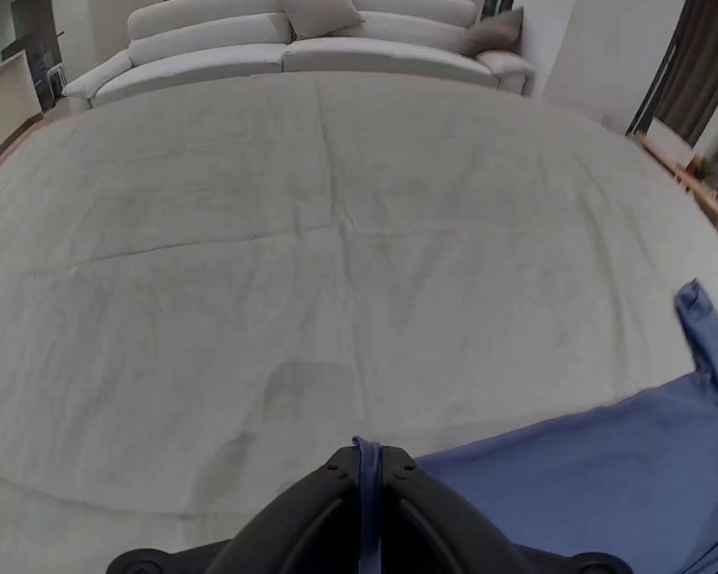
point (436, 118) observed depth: 47.3 cm
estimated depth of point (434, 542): 6.2 cm
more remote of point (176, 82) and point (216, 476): point (176, 82)
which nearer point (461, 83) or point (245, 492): point (245, 492)
